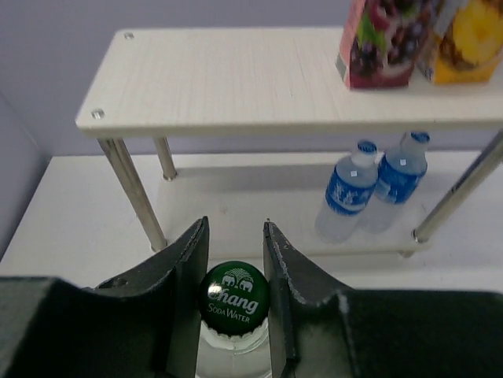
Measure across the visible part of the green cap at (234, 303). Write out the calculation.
Real size: about 2.6 cm
Opposite edges: (234, 261), (234, 335)
Apparent size = 335 - 261 = 74 px
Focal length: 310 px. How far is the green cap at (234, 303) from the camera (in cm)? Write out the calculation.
Depth = focal length * real size / apparent size = 310 * 2.6 / 74 = 10.9 cm
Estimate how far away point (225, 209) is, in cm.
58.1
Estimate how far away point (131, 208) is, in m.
0.66
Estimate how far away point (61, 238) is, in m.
0.61
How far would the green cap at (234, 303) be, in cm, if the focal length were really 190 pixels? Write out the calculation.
Depth = focal length * real size / apparent size = 190 * 2.6 / 74 = 6.7 cm
